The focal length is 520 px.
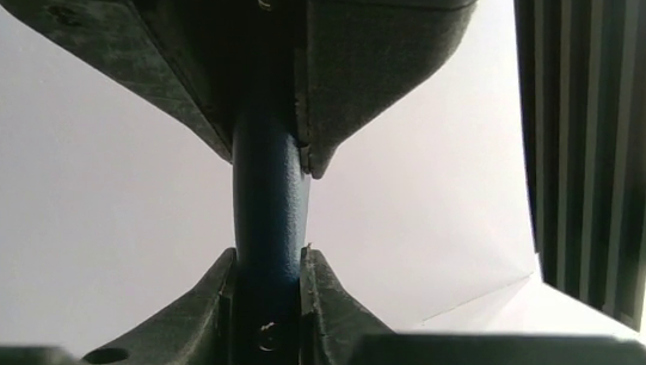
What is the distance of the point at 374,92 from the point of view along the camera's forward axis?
90mm

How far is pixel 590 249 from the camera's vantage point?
100.24 inches

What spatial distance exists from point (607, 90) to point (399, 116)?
1.82 m

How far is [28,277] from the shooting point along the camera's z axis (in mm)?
658

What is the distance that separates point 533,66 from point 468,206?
6.207 ft

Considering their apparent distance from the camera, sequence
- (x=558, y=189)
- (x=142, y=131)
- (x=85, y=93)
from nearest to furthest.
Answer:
(x=85, y=93) → (x=142, y=131) → (x=558, y=189)

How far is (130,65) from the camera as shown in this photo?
9.0 centimetres

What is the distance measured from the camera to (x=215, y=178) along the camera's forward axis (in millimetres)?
712

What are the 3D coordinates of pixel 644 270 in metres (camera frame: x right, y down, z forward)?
(1.428, 0.393, 2.350)

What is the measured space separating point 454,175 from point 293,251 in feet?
2.48

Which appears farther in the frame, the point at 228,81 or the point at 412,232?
the point at 412,232

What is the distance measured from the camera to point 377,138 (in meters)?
0.76

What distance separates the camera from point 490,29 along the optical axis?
2.576 ft

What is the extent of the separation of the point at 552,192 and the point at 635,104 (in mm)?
710

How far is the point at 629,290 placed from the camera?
2457 millimetres

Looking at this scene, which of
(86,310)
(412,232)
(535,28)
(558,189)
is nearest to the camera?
(86,310)

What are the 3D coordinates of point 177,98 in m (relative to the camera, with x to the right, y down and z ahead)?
(-0.029, -0.017, 0.101)

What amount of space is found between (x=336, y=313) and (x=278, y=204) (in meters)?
0.03

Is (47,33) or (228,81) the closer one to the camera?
(47,33)

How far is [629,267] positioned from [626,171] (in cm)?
49.2

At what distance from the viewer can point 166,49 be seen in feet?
0.27

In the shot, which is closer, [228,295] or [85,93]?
[228,295]

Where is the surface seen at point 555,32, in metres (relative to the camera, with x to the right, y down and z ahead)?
(1.071, -0.691, 2.452)
